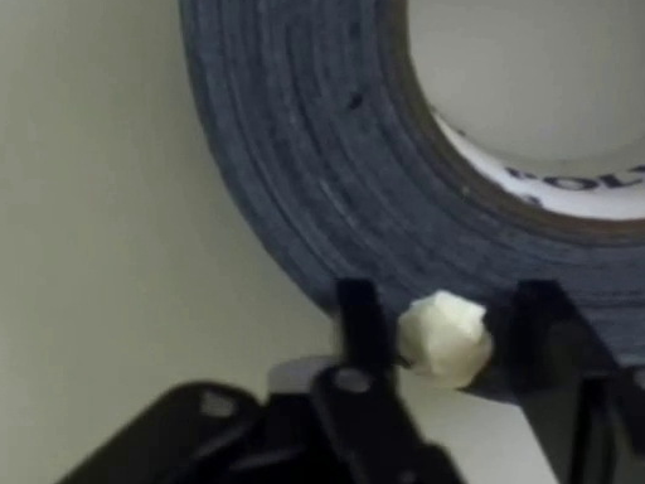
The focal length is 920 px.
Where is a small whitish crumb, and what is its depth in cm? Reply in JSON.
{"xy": [447, 340], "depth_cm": 16.3}
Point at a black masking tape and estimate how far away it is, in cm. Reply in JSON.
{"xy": [321, 69], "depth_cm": 16.2}
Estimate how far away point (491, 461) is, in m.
0.237
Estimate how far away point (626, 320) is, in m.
0.172
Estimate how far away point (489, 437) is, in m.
0.234
